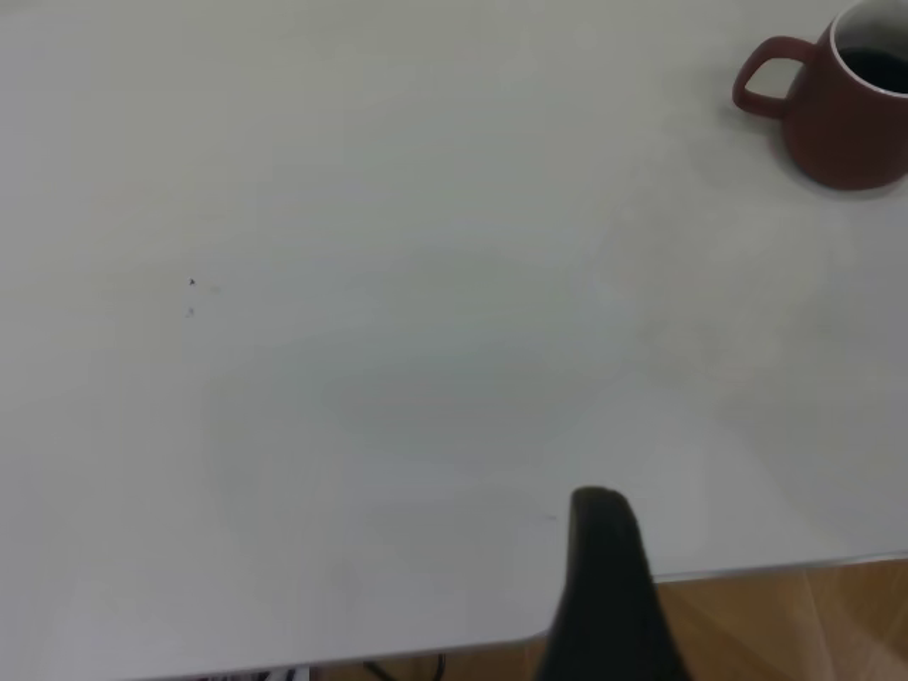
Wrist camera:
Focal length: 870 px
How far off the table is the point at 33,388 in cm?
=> 0.0
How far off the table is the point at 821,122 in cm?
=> 4.7
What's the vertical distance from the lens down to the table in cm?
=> 46.9
